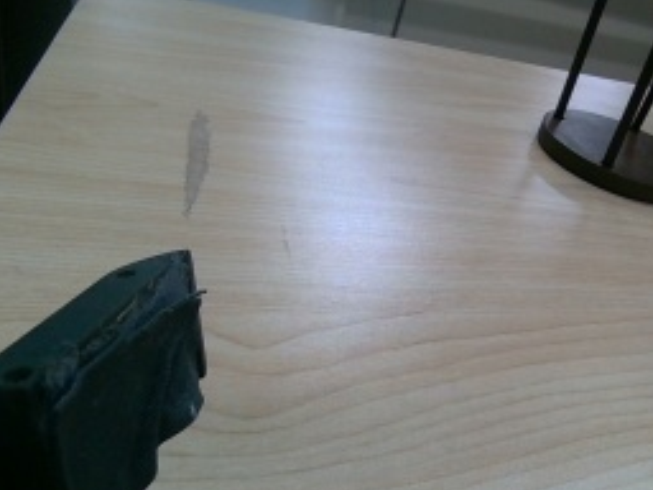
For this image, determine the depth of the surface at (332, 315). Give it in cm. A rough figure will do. 18 cm
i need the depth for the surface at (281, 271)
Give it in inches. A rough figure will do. 8 in
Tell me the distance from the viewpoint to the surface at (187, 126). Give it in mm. 269 mm
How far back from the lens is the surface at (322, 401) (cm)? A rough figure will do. 15 cm
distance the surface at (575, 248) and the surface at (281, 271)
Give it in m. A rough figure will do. 0.14 m
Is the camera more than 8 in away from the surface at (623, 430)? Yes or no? no
